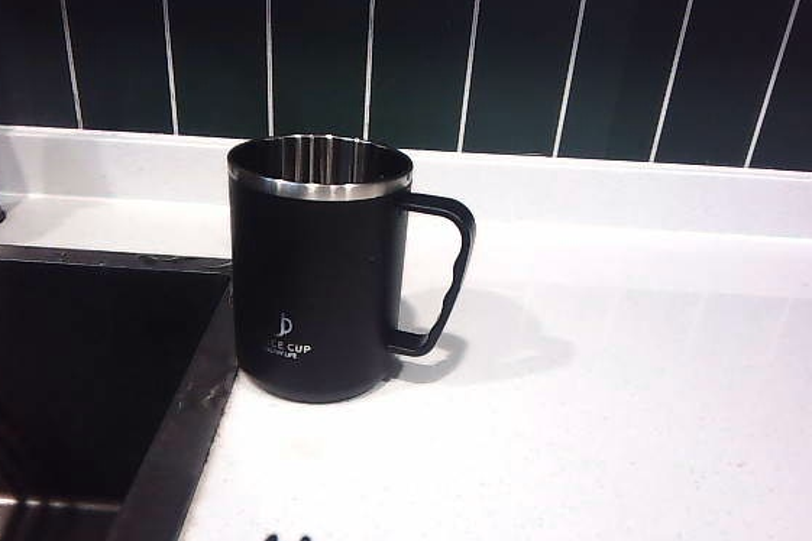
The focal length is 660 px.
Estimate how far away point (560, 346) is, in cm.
38.0
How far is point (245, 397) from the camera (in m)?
0.323
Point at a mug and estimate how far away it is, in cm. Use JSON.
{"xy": [322, 204], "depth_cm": 27.5}
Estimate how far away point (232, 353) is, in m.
0.351
